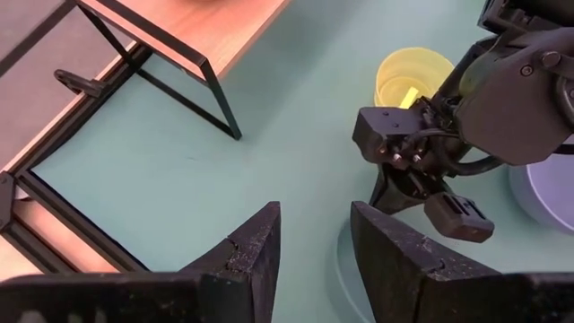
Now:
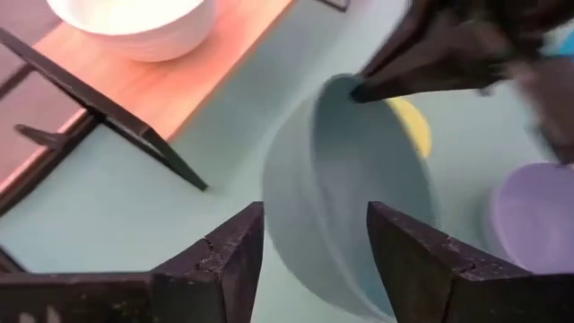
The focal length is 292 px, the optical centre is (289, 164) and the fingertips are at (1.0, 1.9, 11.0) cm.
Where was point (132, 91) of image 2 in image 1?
[182, 27]
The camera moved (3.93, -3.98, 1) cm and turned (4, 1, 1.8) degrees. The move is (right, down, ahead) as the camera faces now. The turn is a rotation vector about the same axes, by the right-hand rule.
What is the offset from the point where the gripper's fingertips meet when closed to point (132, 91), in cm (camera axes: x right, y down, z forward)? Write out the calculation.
In image 1: (182, 27)
Lens distortion: small
Without the rotation = (182, 27) rotated by (-4, -1, -1.8) degrees = (176, 54)
Shift in x = 176 - 132 = 44 px
Pixels from centre = 176 - 289 = -113 px
Depth = (focal length * move right - pixels from centre * move ahead) / shift = (292 * 3.93 - (-113) * 1) / 44 = (1147.56 - (-113)) / 44 = 1260.56 / 44 = 28.6 cm
Right of the camera ~ -15.6 cm
Down from the camera ~ -7.3 cm
From the fingertips = (right, down, depth) - fingertips = (-15.6, -7.3, 28.6) - (1.0, 1.9, 11.0) = (-16.6, -9.2, 17.6) cm
Between the fingers? no
